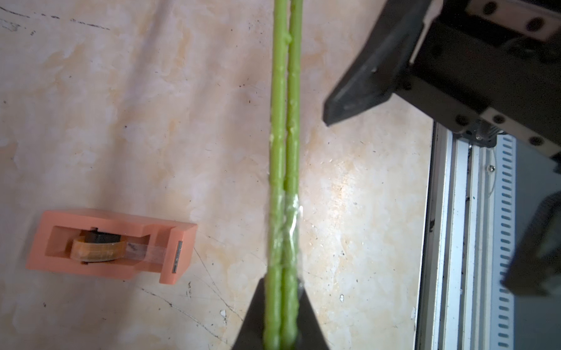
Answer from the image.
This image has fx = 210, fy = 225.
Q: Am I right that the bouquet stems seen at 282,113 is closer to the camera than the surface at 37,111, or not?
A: Yep.
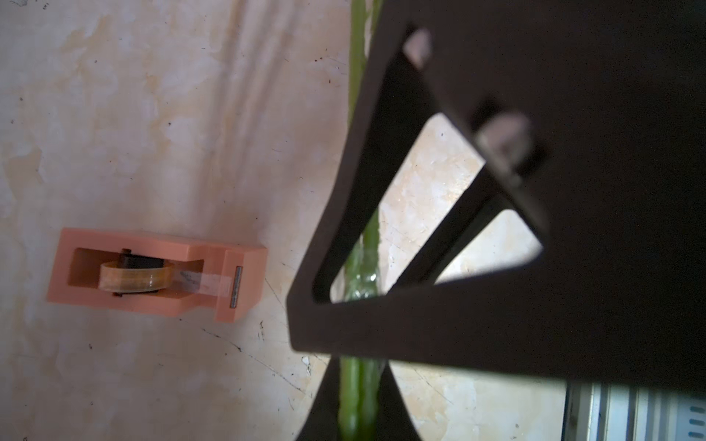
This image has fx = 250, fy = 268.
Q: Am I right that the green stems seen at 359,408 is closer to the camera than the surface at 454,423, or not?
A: Yep.
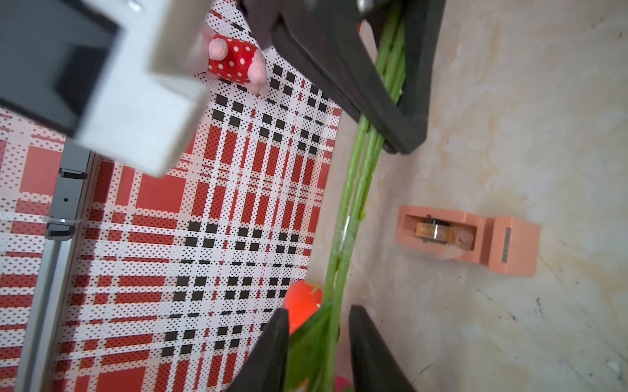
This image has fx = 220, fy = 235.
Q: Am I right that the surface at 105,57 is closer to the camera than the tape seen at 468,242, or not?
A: Yep.
